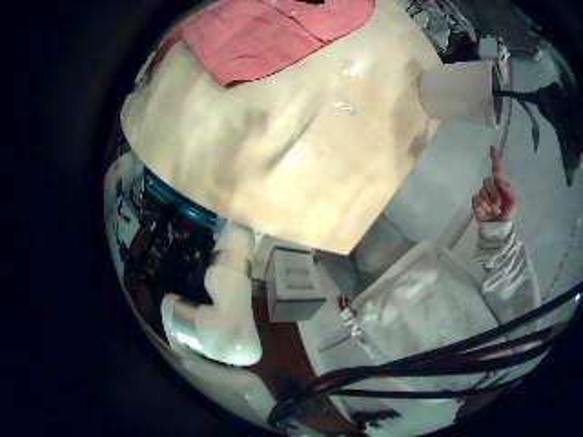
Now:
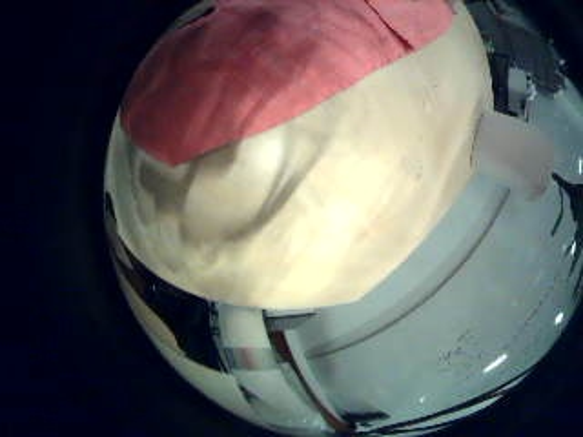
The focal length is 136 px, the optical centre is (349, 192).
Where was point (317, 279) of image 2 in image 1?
[295, 194]
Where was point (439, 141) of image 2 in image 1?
[365, 90]
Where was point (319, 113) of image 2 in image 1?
[283, 85]
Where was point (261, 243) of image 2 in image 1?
[258, 147]
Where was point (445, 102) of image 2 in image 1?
[361, 67]
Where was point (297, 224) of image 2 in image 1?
[276, 136]
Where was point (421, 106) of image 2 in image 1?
[338, 72]
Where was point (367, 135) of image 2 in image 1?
[306, 91]
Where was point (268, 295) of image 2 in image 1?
[259, 207]
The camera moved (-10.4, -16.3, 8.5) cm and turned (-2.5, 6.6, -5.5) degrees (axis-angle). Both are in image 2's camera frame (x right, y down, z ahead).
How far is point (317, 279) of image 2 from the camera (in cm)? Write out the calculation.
Match in image 1: (295, 194)
Lens distortion: too large to triangulate
Depth by eye ≈ 19.5 cm
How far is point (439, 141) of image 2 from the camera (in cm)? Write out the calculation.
Match in image 1: (365, 90)
Lens distortion: too large to triangulate
Depth by eye ≈ 17.1 cm
